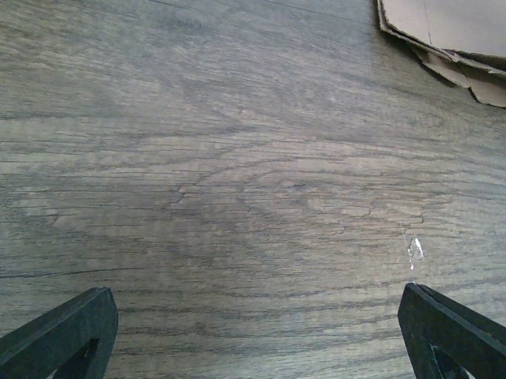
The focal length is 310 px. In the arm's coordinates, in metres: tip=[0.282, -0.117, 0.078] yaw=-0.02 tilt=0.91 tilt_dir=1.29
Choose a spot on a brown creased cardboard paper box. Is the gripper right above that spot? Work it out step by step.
Brown creased cardboard paper box: pixel (455, 35)
Where the gripper would land: (215, 317)
Offset right in the picture ≈ 0.244 m
Offset up in the picture ≈ 0.281 m
Picture right, in the arm's axes = (cos(yaw), sin(yaw)) = (cos(-0.02), sin(-0.02)) = (1.000, -0.020)
Picture up, in the arm's axes = (-sin(yaw), cos(yaw)) = (0.020, 1.000)
Move = offset right · picture right + offset up · picture up = 0.244 · (1.000, -0.020) + 0.281 · (0.020, 1.000) = (0.250, 0.276) m
Goal = tip + move = (0.282, -0.117) + (0.250, 0.276) = (0.532, 0.159) m
Distance to move = √(0.250² + 0.276²) = 0.372 m
Lined up (within 0.02 m)? 0.372 ≥ 0.02, so no
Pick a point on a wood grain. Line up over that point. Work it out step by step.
Wood grain: pixel (227, 162)
Where the gripper would land: (215, 317)
Offset right in the picture ≈ 0.003 m
Offset up in the picture ≈ 0.088 m
Picture right, in the arm's axes = (cos(yaw), sin(yaw)) = (cos(-0.02), sin(-0.02)) = (1.000, -0.020)
Picture up, in the arm's axes = (-sin(yaw), cos(yaw)) = (0.020, 1.000)
Move = offset right · picture right + offset up · picture up = 0.003 · (1.000, -0.020) + 0.088 · (0.020, 1.000) = (0.005, 0.088) m
Goal = tip + move = (0.282, -0.117) + (0.005, 0.088) = (0.287, -0.029) m
Distance to move = √(0.005² + 0.088²) = 0.088 m
Lined up already (within 0.02 m)? 0.088 ≥ 0.02, so no
